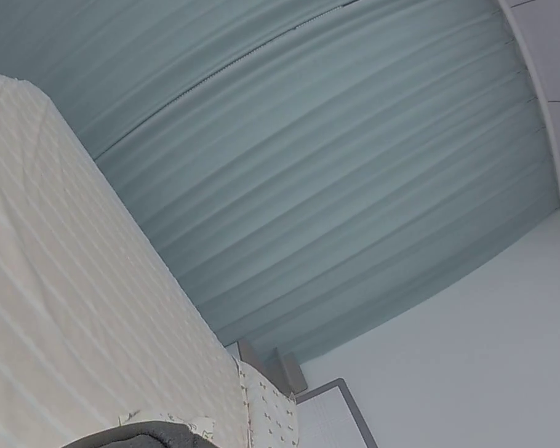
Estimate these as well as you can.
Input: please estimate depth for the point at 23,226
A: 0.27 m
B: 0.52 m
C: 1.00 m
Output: B
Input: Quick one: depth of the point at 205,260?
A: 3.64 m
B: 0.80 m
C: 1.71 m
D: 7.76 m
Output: C
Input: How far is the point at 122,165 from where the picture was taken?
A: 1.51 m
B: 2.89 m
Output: A
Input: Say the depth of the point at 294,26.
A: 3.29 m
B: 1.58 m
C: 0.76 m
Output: B
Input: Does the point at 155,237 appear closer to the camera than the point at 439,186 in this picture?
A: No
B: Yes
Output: B
